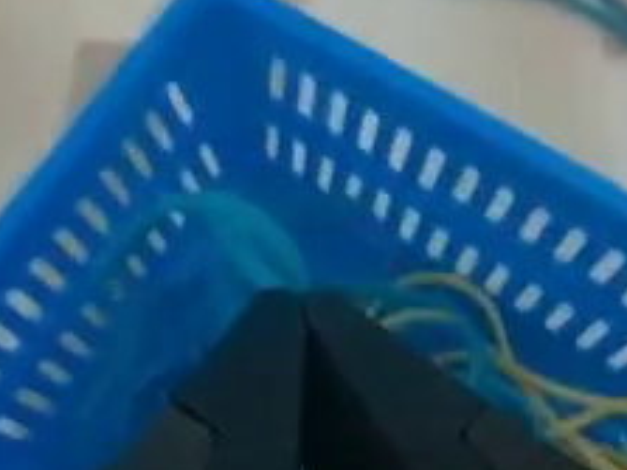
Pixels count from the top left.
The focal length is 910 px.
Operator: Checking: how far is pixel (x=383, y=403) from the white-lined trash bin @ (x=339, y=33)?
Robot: can't see any white-lined trash bin
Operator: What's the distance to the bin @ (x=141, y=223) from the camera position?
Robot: 18.9 cm
